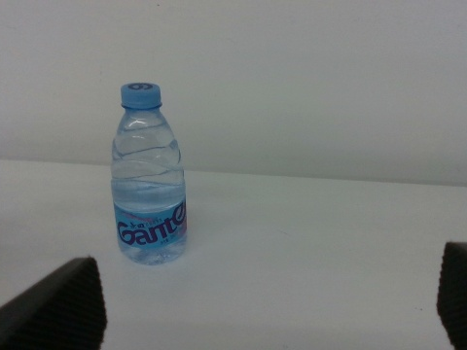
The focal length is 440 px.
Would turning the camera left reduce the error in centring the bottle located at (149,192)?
yes
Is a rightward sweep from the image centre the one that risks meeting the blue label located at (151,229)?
no
